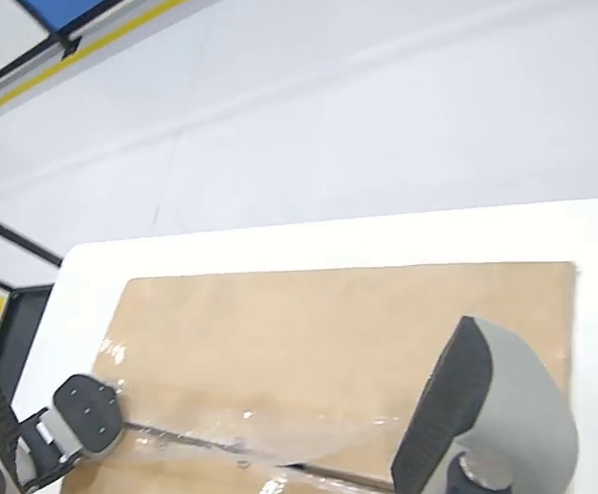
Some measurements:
**Question:** Does the spot at pixel x=476, y=391 lie beyond 0.2 metres of the camera?
1. No 2. Yes
**Answer:** 1

**Question:** How far are the spot at pixel x=436, y=132 and the spot at pixel x=173, y=160 from each other?
1. 0.50 metres 2. 0.94 metres
**Answer:** 2

**Question:** Give the range difference of the spot at pixel x=173, y=160 relative to the spot at pixel x=312, y=195.
1. 0.36 metres 2. 0.25 metres 3. 0.51 metres 4. 0.18 metres
**Answer:** 1

**Question:** For this image, determine the depth of the spot at pixel x=436, y=132.
1. 2.56 metres 2. 1.29 metres 3. 0.66 metres
**Answer:** 2

**Question:** How far away from the viewer does the spot at pixel x=596, y=60 sit?
1. 0.65 metres 2. 1.20 metres
**Answer:** 2

**Question:** What distance is the spot at pixel x=536, y=427 from the camera at?
1. 0.05 metres 2. 0.03 metres 3. 0.02 metres 4. 0.08 metres
**Answer:** 4

